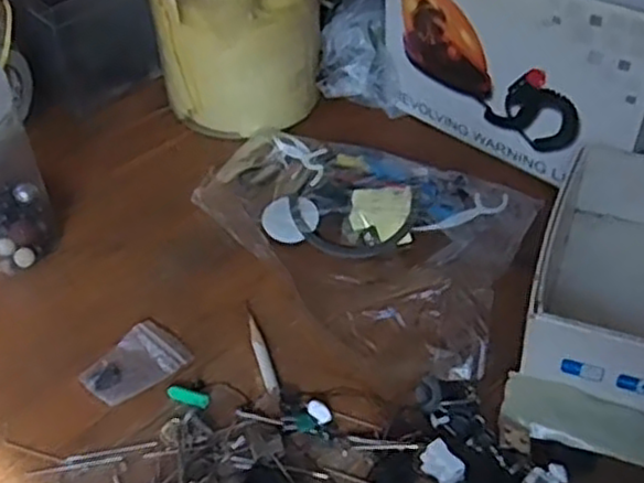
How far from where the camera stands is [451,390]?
419mm

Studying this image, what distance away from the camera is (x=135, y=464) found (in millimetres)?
395

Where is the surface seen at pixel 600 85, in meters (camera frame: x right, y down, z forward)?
(0.168, -0.094, 0.465)

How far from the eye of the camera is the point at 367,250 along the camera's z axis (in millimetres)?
502

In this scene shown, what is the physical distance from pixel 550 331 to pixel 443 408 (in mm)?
71

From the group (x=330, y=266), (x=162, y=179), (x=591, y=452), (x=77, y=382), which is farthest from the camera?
(x=162, y=179)

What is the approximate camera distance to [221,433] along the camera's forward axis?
405 millimetres

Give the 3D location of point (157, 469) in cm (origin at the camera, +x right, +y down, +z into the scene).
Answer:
(-8.5, 11.7, 39.3)

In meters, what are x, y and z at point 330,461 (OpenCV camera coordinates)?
(0.004, 0.114, 0.399)

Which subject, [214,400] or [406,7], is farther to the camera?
[406,7]

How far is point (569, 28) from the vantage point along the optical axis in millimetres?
452

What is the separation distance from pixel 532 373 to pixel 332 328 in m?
0.12

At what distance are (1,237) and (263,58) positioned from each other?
0.21m

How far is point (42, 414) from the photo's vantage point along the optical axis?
418mm

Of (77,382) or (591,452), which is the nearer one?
(591,452)

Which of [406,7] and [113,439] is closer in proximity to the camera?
[113,439]

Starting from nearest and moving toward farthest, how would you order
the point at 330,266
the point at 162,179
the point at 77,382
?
the point at 77,382
the point at 330,266
the point at 162,179

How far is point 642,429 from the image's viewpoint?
1.310 ft

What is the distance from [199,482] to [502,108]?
1.029ft

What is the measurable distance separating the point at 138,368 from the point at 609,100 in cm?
32.2

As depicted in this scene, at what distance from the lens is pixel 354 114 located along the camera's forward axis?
0.60m

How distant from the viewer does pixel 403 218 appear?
1.637ft

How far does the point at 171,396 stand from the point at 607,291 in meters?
0.27
